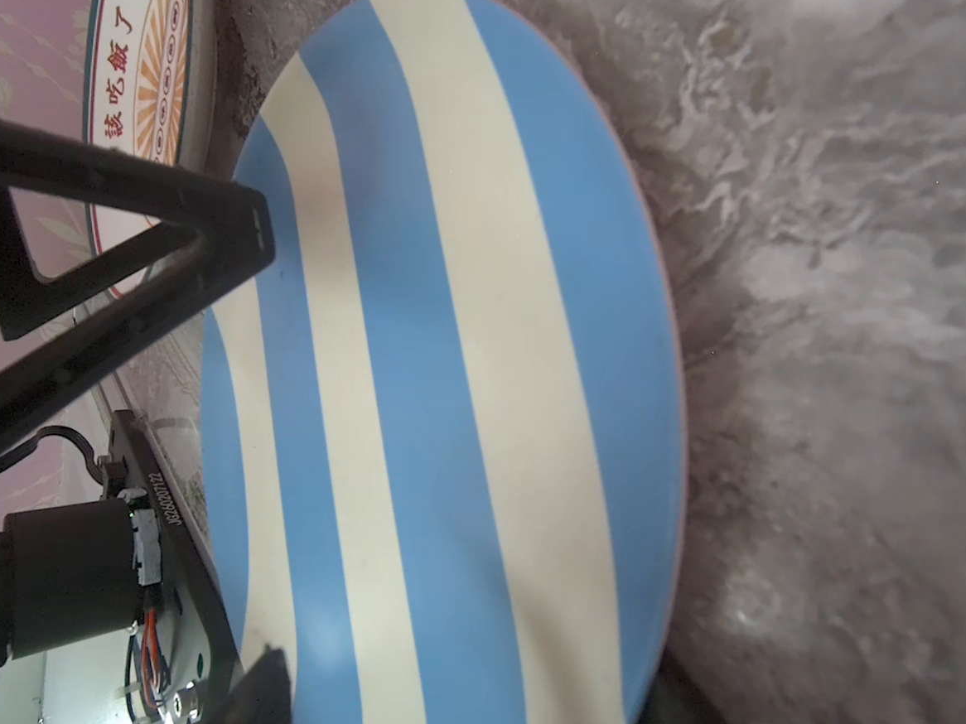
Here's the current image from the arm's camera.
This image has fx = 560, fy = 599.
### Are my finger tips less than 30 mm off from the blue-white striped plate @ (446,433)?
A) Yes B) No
B

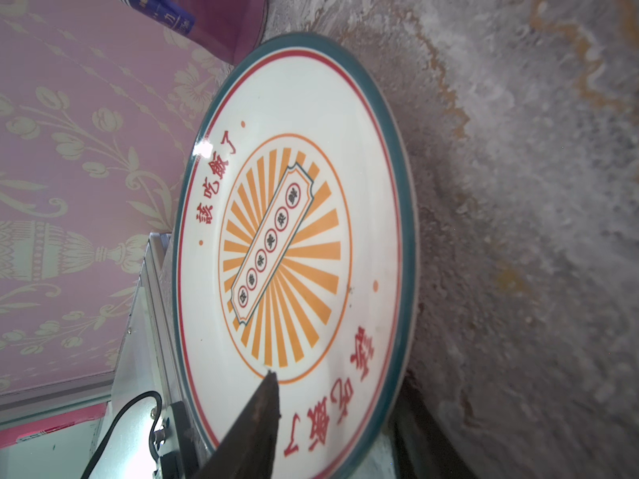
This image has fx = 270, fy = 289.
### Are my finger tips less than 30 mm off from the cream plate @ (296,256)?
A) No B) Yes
A

